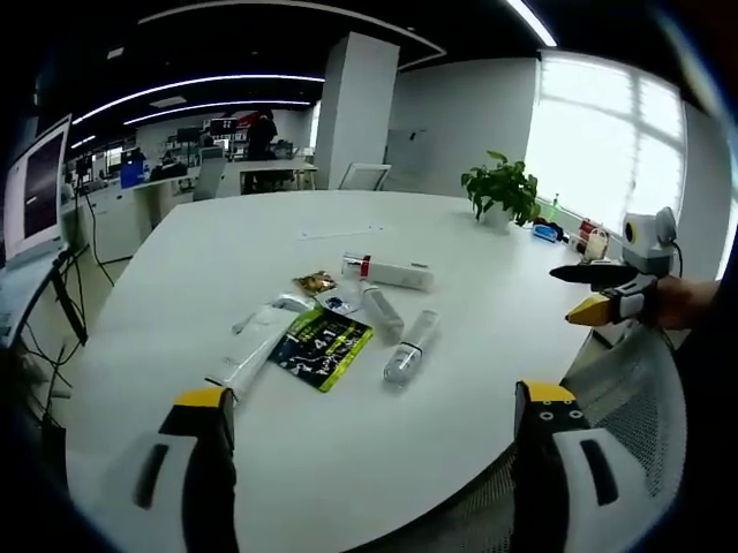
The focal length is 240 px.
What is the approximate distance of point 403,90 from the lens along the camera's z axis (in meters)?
3.207

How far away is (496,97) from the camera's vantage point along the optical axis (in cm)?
201.4

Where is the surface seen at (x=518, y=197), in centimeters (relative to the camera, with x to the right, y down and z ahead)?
(59.9, -32.5, 85.1)

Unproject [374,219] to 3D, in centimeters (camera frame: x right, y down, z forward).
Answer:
(-0.1, -18.7, 79.7)

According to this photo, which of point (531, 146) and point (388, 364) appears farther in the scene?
point (531, 146)

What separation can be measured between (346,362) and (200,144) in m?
5.649

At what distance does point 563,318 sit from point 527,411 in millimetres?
495

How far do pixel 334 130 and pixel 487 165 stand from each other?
6.003ft

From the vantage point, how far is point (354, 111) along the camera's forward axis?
8.044 ft

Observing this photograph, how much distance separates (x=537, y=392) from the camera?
3.21 inches

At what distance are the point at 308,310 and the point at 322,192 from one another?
0.875m

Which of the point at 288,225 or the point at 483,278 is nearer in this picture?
the point at 483,278

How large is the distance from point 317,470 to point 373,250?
47.6cm

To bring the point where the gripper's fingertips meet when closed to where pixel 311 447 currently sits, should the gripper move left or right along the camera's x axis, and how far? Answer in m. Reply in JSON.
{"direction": "left", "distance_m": 0.055}

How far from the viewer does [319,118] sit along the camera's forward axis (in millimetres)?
2740

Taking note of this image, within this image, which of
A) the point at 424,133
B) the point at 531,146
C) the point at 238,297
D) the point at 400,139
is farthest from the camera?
the point at 400,139

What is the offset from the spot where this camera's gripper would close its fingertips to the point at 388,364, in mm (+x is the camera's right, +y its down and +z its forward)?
(17, 48, 131)

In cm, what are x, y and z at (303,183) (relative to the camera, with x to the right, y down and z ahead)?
(-95.5, -124.2, 303.4)

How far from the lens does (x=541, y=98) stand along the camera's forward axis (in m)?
1.595

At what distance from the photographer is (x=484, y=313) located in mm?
401

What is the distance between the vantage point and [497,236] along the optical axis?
86.4 centimetres

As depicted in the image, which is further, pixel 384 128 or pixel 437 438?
pixel 384 128

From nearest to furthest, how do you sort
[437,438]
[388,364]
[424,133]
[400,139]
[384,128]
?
1. [437,438]
2. [388,364]
3. [384,128]
4. [424,133]
5. [400,139]

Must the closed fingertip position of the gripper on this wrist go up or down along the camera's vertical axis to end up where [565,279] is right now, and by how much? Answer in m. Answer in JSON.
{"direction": "up", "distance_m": 0.045}

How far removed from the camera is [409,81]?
3036mm

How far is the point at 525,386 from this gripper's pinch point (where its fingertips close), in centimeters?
8.1

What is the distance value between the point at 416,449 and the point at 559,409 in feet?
0.560
